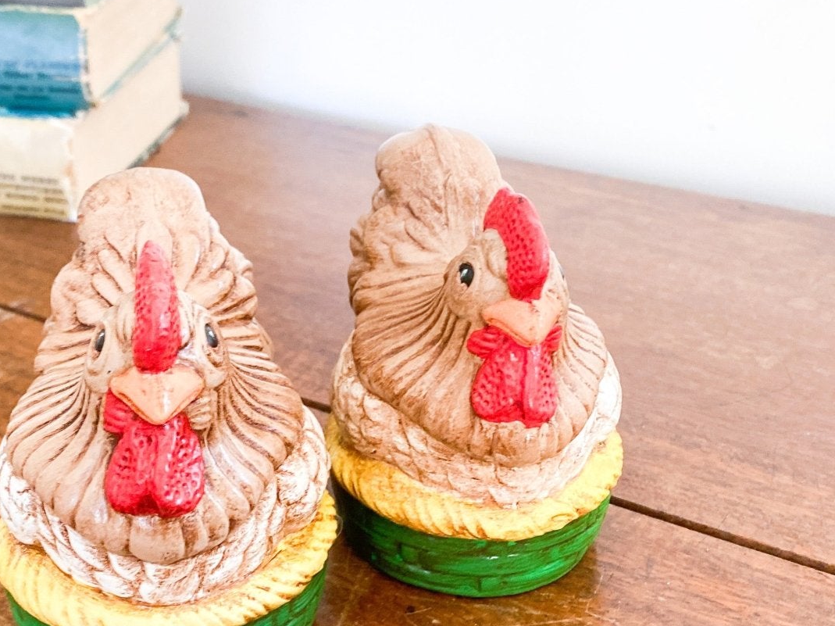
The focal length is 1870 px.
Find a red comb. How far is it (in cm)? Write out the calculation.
Location: (155, 312)
Endpoints: (150, 241), (157, 370)
Apparent span = sqrt((157 - 150)^2 + (370 - 241)^2) = 129 px
Physical span ≈ 2.4 cm
Depth = focal length * physical span / apparent span = 1870 * 2.4 / 129 = 34.8 cm
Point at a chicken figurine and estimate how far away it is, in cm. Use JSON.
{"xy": [158, 466], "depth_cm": 34.8}
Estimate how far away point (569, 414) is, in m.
0.40
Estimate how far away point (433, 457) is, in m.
0.40
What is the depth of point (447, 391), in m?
0.39
